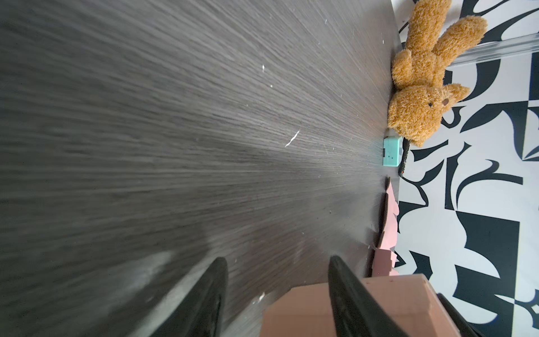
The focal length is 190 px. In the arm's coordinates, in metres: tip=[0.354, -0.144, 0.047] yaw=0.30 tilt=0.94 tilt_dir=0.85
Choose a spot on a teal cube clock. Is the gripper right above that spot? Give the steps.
Teal cube clock: pixel (392, 142)
Going straight down, the gripper lands at: (231, 248)
Gap right in the picture ~ 0.421 m
Gap up in the picture ~ 0.079 m
Picture right, in the arm's axes = (cos(yaw), sin(yaw)) = (cos(0.30), sin(0.30)) = (0.955, 0.296)
Picture up, in the arm's axes = (-sin(yaw), cos(yaw)) = (-0.296, 0.955)
Move = gap right * picture right + gap up * picture up = 0.421 * (0.955, 0.296) + 0.079 * (-0.296, 0.955) = (0.379, 0.200) m
Target = tip + move = (0.354, -0.144) + (0.379, 0.200) = (0.733, 0.056) m
Length of the move = sqrt(0.379**2 + 0.200**2) = 0.429 m
Lined up (within 0.02 m)? 0.429 >= 0.02, so no
